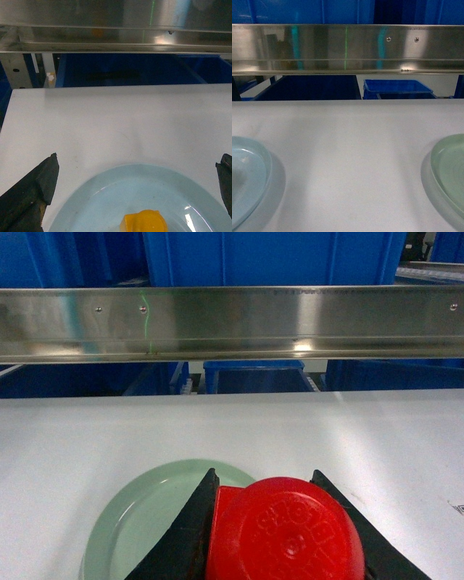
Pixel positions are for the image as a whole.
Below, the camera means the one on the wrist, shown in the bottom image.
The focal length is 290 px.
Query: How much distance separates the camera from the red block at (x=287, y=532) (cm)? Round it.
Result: 6 cm
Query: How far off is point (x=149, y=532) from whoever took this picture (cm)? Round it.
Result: 29 cm
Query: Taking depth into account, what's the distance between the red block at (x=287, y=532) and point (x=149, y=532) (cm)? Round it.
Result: 26 cm
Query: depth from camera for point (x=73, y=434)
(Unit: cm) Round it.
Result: 41 cm
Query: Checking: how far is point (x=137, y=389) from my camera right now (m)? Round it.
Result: 0.64 m
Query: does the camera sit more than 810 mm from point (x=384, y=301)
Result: no
